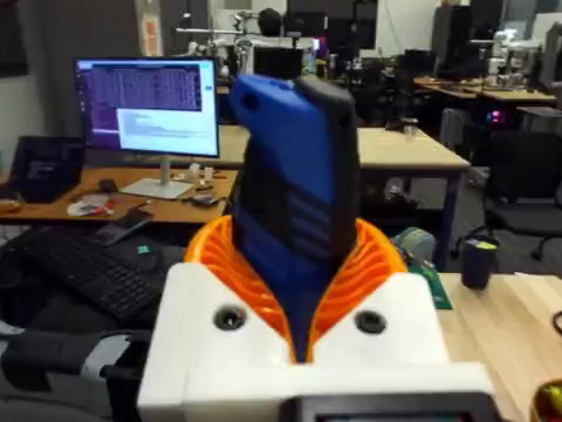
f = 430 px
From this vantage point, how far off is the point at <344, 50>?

The point at <344, 50> sits 507 cm from the camera.

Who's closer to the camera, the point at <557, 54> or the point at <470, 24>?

For the point at <557, 54> versus the point at <470, 24>, closer to the camera is the point at <557, 54>.

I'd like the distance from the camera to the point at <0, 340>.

As far as I can tell, the point at <0, 340> is 44 cm from the camera.

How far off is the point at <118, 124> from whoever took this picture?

The estimated depth of the point at <118, 124> from the camera is 170 cm.

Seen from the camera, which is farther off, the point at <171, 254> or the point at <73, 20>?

Checking the point at <171, 254> against the point at <73, 20>, the farther from the camera turns out to be the point at <73, 20>.

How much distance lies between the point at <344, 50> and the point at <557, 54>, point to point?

distance from the point at <344, 50> to the point at <557, 54> is roughly 219 cm

